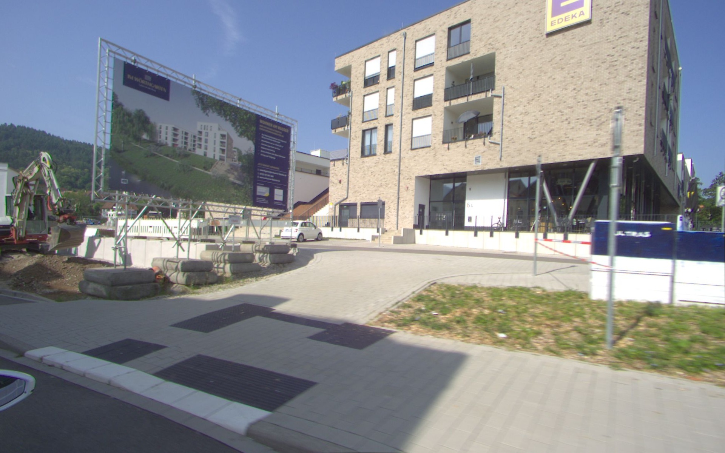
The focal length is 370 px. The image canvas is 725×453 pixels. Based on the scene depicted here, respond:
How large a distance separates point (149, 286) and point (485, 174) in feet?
80.1

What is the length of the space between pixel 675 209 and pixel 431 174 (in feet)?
113

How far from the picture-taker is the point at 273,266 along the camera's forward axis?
12313 mm

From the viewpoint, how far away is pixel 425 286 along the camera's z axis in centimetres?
778

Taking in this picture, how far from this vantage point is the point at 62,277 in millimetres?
12823

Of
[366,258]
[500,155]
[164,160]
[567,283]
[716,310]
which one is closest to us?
[716,310]

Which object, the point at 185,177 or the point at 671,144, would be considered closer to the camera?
the point at 185,177

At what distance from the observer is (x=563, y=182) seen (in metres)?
26.0

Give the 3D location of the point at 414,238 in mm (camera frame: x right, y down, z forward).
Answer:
(3578, 298, 25619)

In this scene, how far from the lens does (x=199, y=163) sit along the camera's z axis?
10.7 meters

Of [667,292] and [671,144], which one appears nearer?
[667,292]

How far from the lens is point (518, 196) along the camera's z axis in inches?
1102

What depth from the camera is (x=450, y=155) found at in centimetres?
2774

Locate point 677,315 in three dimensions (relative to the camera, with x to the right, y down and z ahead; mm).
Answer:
(4616, 1161, 5436)

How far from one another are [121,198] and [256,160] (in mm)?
4496

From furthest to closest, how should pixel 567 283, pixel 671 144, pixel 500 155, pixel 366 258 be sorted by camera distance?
pixel 671 144, pixel 500 155, pixel 366 258, pixel 567 283

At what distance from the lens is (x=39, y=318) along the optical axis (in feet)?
20.6

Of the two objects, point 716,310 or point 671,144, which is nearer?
point 716,310

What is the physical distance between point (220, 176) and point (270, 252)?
2.91 m

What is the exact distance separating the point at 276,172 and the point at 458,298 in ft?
28.4

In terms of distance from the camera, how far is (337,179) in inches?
1424

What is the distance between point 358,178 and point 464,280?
87.2ft

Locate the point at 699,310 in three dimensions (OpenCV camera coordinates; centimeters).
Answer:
(530, 116, 583)
